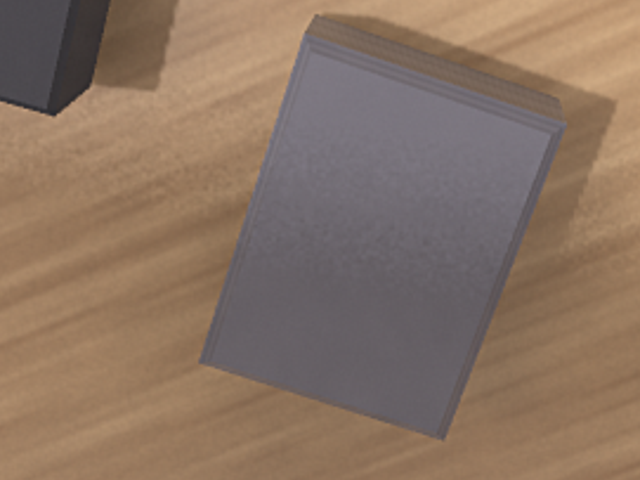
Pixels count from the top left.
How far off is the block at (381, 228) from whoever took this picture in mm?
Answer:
approx. 145 millimetres
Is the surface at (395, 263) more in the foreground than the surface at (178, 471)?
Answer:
yes
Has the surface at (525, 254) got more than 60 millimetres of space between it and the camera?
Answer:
yes
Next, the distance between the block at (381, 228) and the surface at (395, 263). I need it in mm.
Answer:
approx. 4 millimetres
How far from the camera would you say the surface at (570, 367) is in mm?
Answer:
approx. 164 millimetres
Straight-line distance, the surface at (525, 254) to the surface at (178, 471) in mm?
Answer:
approx. 52 millimetres
